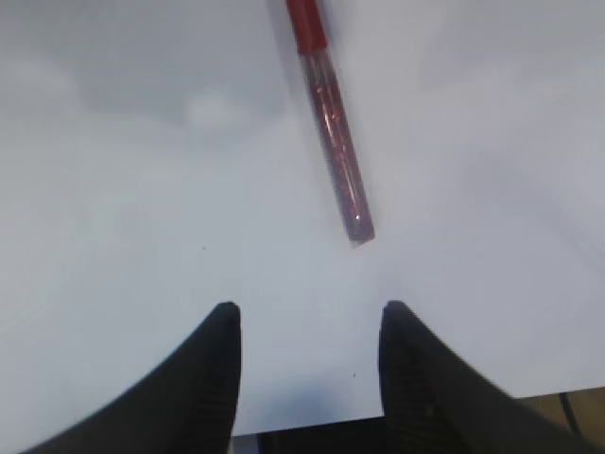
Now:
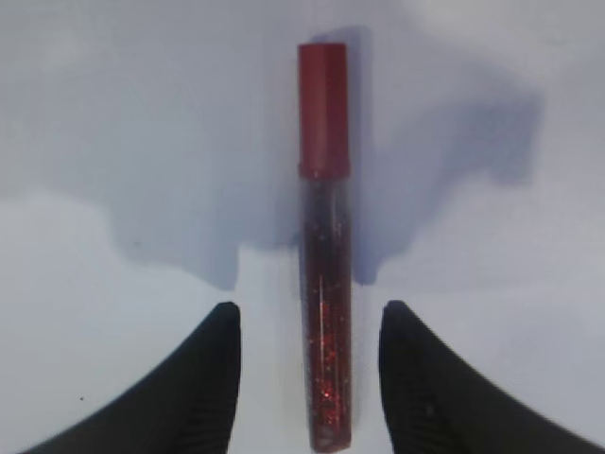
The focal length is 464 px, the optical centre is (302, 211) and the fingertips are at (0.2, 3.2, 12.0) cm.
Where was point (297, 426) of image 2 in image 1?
[338, 232]
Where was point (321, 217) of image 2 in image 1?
[317, 76]
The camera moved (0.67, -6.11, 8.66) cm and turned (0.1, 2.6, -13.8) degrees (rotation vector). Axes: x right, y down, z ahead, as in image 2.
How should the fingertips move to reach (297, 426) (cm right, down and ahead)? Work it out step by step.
In image 1: (338, 232)
Lens distortion: small
Without the rotation = (338, 232) rotated by (-0.1, -2.6, 13.8) degrees = (311, 238)
Shift in y = 238 − 426 = -188 px
Pixels from centre = 238 − 211 = 27 px
Depth = (focal length × move down − pixels from centre × move ahead) ÷ shift = (464 × (-6.11) − 27 × 8.66) ÷ (-188) = (-2835.04 − 233.82) ÷ (-188) = -3068.86 ÷ (-188) = 16.3 cm
Right of the camera = (x − centre x) × depth ÷ focal length = (297 − 302) × 16.3 ÷ 464 = -0.2 cm
Down from the camera = (y − centre y) × depth ÷ focal length = (426 − 211) × 16.3 ÷ 464 = 7.6 cm
From the fingertips = (right, down, depth) − fingertips = (-0.2, 7.6, 16.3) − (0.2, 3.2, 12.0) = (-0.4, 4.4, 4.3) cm
Is that point where the fingertips would close? no
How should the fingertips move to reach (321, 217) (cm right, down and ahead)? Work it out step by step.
In image 1: (317, 76)
Lens distortion: small
Without the rotation = (317, 76) rotated by (-0.1, -2.6, 13.8) degrees = (328, 82)
Shift in y = 82 − 217 = -135 px
Pixels from centre = 82 − 211 = -129 px
Depth = (focal length × move down − pixels from centre × move ahead) ÷ shift = (464 × (-6.11) − (-129) × 8.66) ÷ (-135) = (-2835.04 − (-1117.14)) ÷ (-135) = -1717.9 ÷ (-135) = 12.7 cm
Right of the camera = (x − centre x) × depth ÷ focal length = (321 − 302) × 12.7 ÷ 464 = 0.5 cm
Down from the camera = (y − centre y) × depth ÷ focal length = (217 − 211) × 12.7 ÷ 464 = 0.2 cm
From the fingertips = (right, down, depth) − fingertips = (0.5, 0.2, 12.7) − (0.2, 3.2, 12.0) = (0.3, -3.0, 0.7) cm
Is that point where the fingertips would close? no
